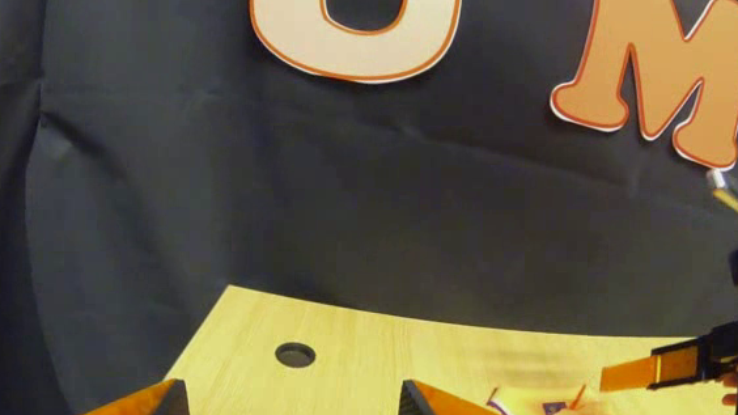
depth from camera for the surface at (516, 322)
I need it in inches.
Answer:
28 inches.
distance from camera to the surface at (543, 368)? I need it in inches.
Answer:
23 inches.
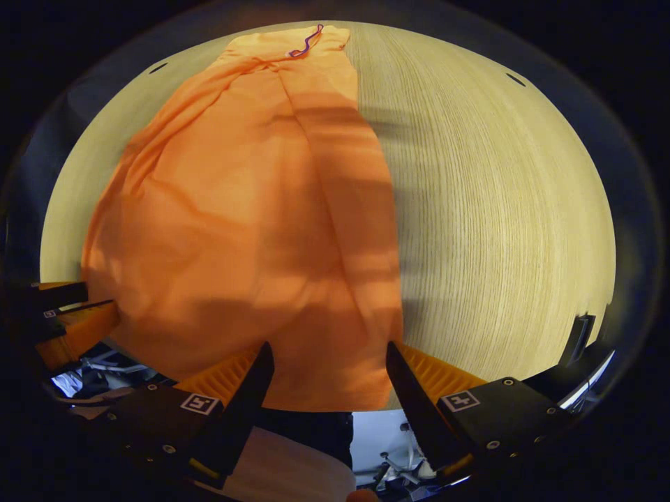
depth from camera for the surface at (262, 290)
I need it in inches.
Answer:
5 inches.
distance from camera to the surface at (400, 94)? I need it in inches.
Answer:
7 inches.
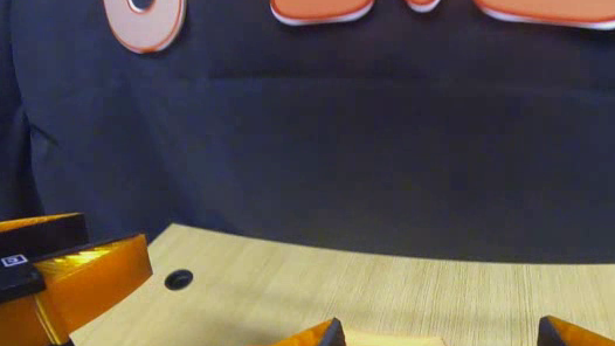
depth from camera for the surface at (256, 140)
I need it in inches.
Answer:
20 inches.
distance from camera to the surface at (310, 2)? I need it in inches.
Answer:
14 inches.
